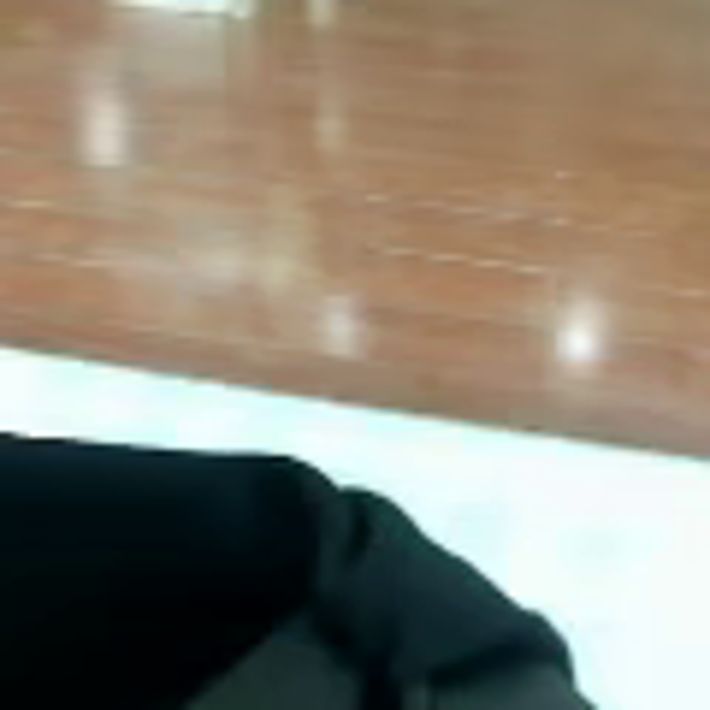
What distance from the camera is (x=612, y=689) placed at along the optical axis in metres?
0.764

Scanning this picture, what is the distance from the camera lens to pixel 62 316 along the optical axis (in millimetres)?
938

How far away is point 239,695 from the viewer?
14.9 centimetres

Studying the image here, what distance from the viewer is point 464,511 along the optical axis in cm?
85.5

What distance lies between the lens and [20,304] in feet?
3.095

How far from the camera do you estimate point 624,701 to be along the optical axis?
758 millimetres

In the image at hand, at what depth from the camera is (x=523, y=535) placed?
84.2 cm
